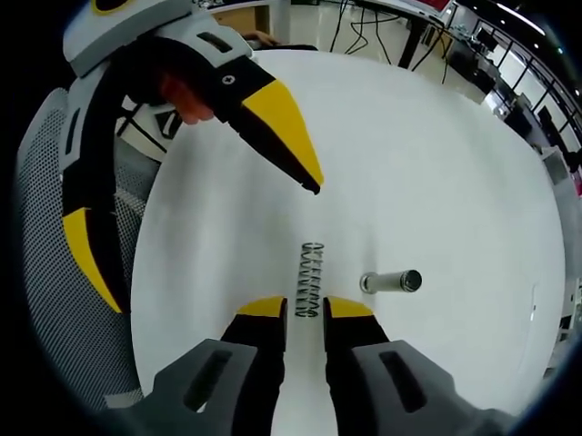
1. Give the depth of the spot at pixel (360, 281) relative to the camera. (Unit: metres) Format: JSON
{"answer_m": 0.131}
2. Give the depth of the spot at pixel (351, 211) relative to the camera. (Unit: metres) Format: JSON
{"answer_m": 0.151}
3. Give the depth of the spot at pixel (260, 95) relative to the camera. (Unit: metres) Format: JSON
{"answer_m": 0.072}
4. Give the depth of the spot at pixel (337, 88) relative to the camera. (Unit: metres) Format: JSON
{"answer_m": 0.216}
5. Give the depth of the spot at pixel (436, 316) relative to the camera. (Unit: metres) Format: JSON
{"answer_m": 0.118}
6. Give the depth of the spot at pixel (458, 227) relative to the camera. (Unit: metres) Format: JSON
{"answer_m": 0.148}
